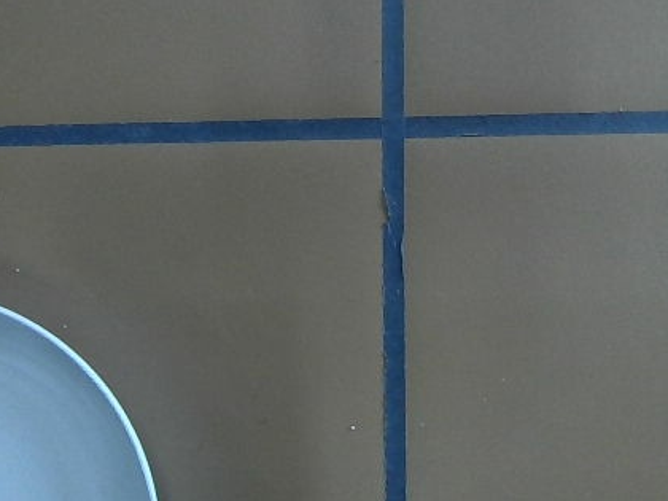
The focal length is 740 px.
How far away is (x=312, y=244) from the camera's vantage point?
34.7 cm

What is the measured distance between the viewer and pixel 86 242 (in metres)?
0.353

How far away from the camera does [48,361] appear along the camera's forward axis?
1.120 ft

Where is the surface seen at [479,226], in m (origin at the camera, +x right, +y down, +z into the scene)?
(0.068, -0.011, 0.343)

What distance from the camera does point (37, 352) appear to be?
0.341 meters

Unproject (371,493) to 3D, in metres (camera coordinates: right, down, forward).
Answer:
(0.018, 0.115, 0.349)

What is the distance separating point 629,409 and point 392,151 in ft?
0.530

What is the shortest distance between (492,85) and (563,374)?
0.453 ft

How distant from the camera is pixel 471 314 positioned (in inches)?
13.54

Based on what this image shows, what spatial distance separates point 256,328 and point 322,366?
0.036 m

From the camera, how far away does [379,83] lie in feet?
1.126

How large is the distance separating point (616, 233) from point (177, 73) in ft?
0.716

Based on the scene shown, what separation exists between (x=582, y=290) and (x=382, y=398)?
0.105 meters

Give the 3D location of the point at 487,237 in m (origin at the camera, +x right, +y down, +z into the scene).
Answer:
(0.071, -0.006, 0.343)

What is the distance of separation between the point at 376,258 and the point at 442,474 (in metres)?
0.106

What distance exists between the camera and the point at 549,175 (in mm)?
340

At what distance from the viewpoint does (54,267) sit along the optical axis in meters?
0.355

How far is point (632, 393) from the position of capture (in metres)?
0.341
